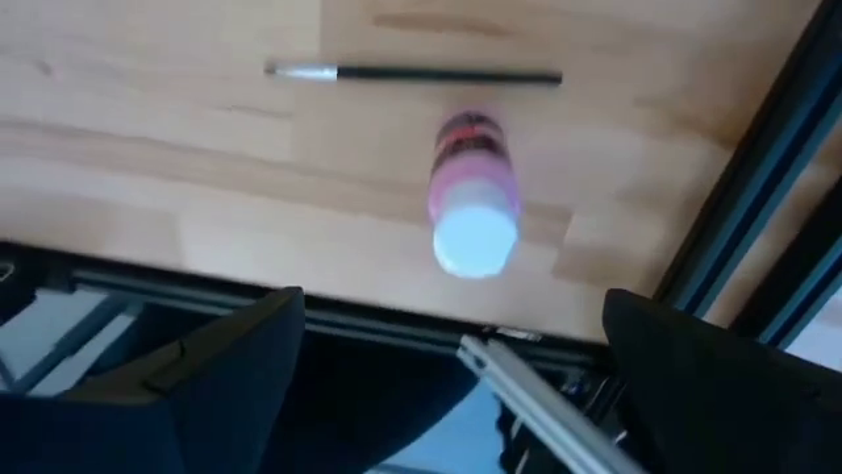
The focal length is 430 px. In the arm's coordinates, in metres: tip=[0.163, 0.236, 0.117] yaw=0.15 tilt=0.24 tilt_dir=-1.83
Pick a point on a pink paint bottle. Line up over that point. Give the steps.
Pink paint bottle: pixel (475, 202)
Going straight down, the gripper lands at: (462, 243)
Offset right in the image ≈ 0.003 m
Offset up in the image ≈ 0.012 m
Image right, in the arm's axes = (cos(yaw), sin(yaw)) = (cos(0.15), sin(0.15)) = (0.989, 0.149)
Image up, in the arm's axes = (-sin(yaw), cos(yaw)) = (-0.149, 0.989)
Move = offset right * image right + offset up * image up = 0.003 * (0.989, 0.149) + 0.012 * (-0.149, 0.989) = (0.001, 0.012) m
New position = tip + move = (0.163, 0.236) + (0.001, 0.012) = (0.164, 0.248) m
Length of the move = sqrt(0.001^2 + 0.012^2) = 0.012 m
Lined up to begin with (within 0.02 m)? 0.012 < 0.02, so yes
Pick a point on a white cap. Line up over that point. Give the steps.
White cap: pixel (475, 235)
Going straight down, the gripper lands at: (462, 243)
Offset right in the image ≈ 0.003 m
Offset up in the image ≈ 0.003 m
Image right, in the arm's axes = (cos(yaw), sin(yaw)) = (cos(0.15), sin(0.15)) = (0.989, 0.149)
Image up, in the arm's axes = (-sin(yaw), cos(yaw)) = (-0.149, 0.989)
Move = offset right * image right + offset up * image up = 0.003 * (0.989, 0.149) + 0.003 * (-0.149, 0.989) = (0.003, 0.003) m
New position = tip + move = (0.163, 0.236) + (0.003, 0.003) = (0.166, 0.239) m
Length of the move = sqrt(0.003^2 + 0.003^2) = 0.004 m
Lined up to begin with (within 0.02 m)? 0.004 < 0.02, so yes
